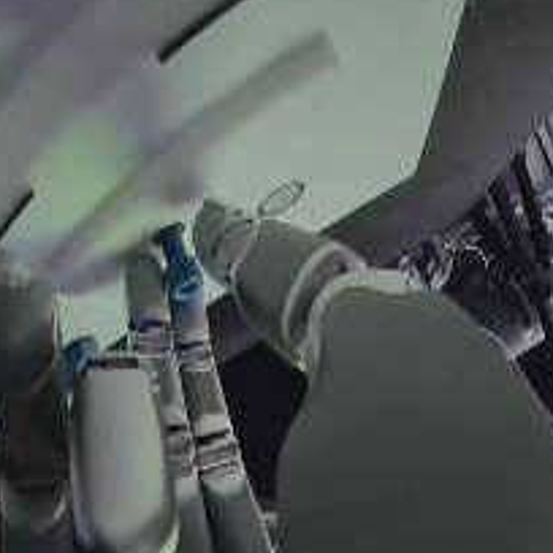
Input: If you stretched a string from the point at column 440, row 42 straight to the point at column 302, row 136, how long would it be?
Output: approx. 58 millimeters
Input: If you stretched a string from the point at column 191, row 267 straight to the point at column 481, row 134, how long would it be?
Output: approx. 223 millimeters
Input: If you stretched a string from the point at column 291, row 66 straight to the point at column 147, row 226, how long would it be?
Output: approx. 63 millimeters
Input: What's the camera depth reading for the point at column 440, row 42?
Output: approx. 117 millimeters
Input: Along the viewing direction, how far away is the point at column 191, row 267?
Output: approx. 129 millimeters
